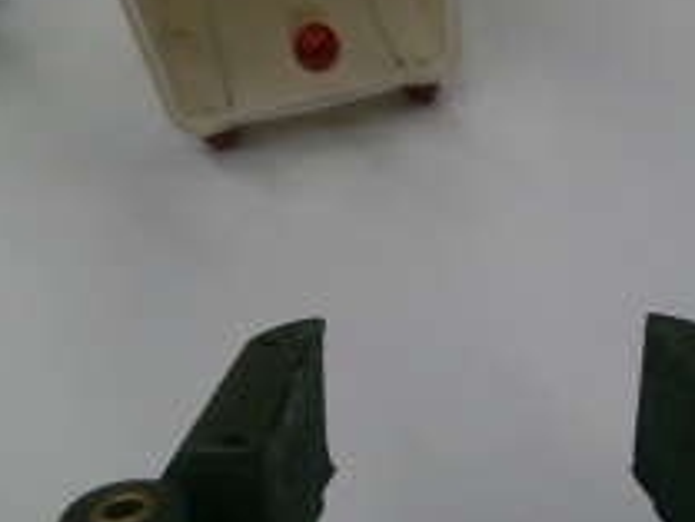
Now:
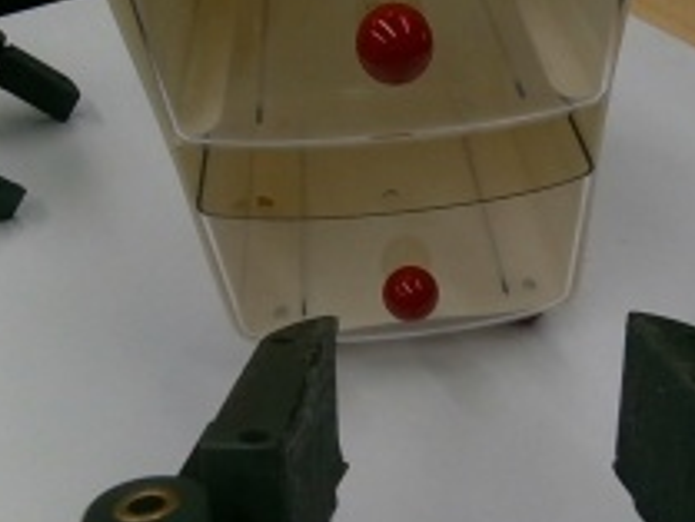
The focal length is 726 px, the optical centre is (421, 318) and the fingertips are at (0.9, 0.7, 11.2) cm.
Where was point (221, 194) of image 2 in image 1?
out of view
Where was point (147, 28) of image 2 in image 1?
out of view
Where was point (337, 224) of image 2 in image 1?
out of view
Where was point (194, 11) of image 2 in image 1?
out of view
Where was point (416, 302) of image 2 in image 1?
[322, 52]
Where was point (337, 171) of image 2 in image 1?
out of view
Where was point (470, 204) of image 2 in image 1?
out of view
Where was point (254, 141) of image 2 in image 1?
out of view
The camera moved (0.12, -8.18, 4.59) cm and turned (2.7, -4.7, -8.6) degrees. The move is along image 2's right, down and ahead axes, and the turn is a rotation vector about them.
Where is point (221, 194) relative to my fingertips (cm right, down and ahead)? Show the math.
Match in image 1: out of view, so can't triangulate
Estimated depth ≈ 20.8 cm
Right of the camera = (x − centre x) × depth / focal length = (221 − 421) × 20.8 / 726 = -5.7 cm
Down from the camera = (y − centre y) × depth / focal length = (194 − 318) × 20.8 / 726 = -3.6 cm
From the fingertips = (right, down, depth) − fingertips = (-5.7, -3.6, 20.8) − (0.9, 0.7, 11.2) = (-6.6, -4.3, 9.6) cm
Between the fingers? no
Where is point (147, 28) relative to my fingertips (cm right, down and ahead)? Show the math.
Match in image 1: out of view, so can't triangulate
Estimated depth ≈ 16.9 cm
Right of the camera = (x − centre x) × depth / focal length = (147 − 421) × 16.9 / 726 = -6.4 cm
Down from the camera = (y − centre y) × depth / focal length = (28 − 318) × 16.9 / 726 = -6.8 cm
From the fingertips = (right, down, depth) − fingertips = (-6.4, -6.8, 16.9) − (0.9, 0.7, 11.2) = (-7.3, -7.5, 5.7) cm
Between the fingers? no
